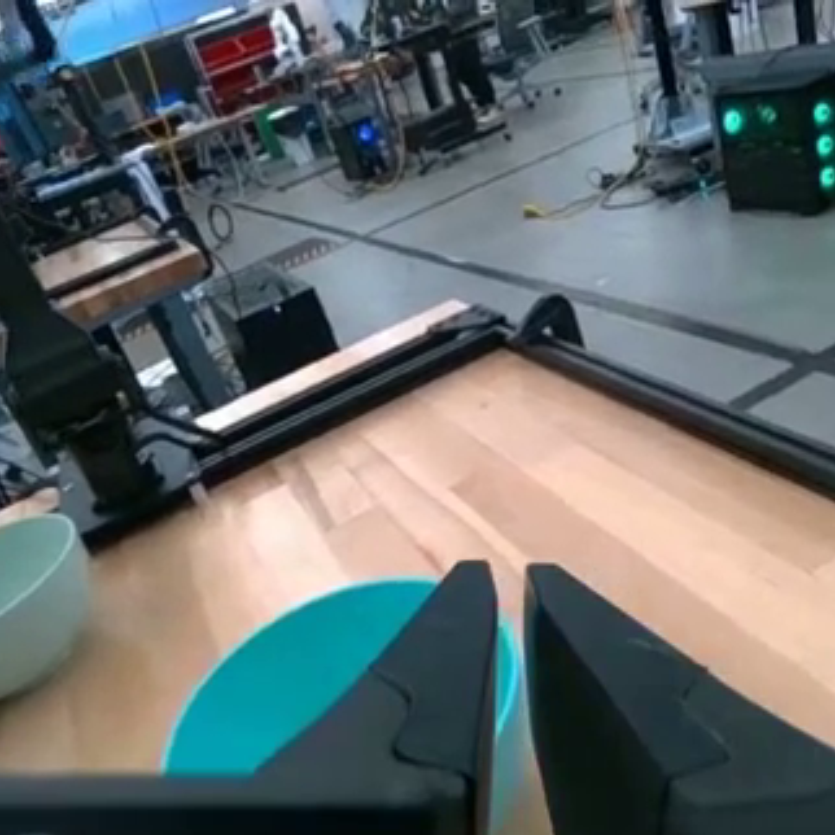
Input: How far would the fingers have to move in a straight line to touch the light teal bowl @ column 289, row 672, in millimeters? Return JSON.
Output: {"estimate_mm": 285}
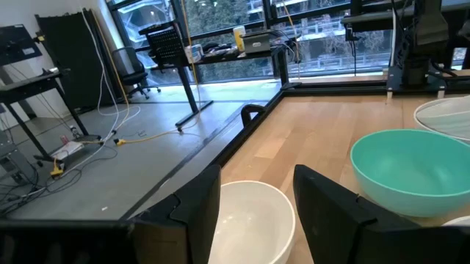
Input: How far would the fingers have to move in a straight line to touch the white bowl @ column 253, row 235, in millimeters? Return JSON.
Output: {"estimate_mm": 275}
